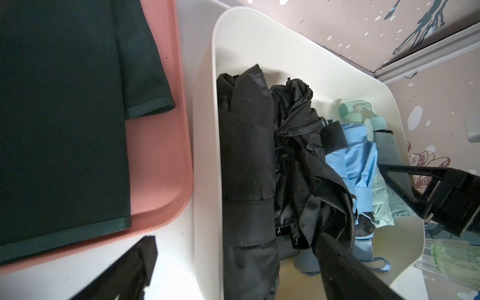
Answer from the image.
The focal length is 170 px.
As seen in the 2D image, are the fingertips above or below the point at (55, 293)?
above
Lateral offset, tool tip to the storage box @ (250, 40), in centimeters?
right 1.4 cm
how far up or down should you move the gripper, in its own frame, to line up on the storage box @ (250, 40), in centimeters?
up 10.1 cm
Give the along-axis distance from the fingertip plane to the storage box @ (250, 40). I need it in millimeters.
134 mm
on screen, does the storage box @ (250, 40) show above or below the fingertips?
above
